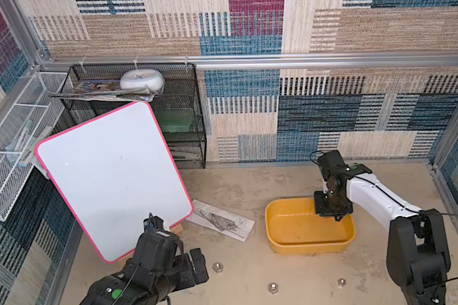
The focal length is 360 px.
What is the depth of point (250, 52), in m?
0.96
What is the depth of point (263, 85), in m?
1.04
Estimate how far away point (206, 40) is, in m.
0.93
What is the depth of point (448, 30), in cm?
91.9
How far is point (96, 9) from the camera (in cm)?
85.5
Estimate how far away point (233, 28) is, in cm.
90.5
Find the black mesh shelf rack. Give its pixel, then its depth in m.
(171, 90), 1.044 m
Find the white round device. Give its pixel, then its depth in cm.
(146, 80), 90.4 cm
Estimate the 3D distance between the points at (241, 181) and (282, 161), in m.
0.18
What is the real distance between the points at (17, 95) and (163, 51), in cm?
36.4
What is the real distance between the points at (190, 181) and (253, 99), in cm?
33.6
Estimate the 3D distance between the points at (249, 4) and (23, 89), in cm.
57.7
